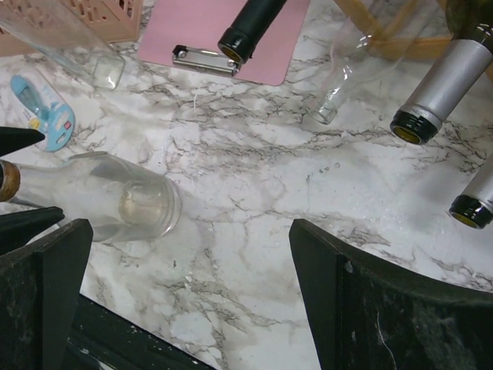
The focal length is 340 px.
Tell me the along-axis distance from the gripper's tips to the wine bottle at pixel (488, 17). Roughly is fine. 14 centimetres.
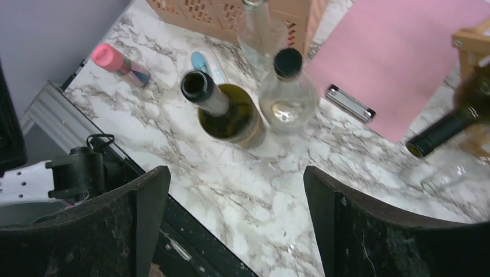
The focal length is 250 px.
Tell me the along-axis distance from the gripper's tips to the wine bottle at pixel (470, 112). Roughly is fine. 13 centimetres.
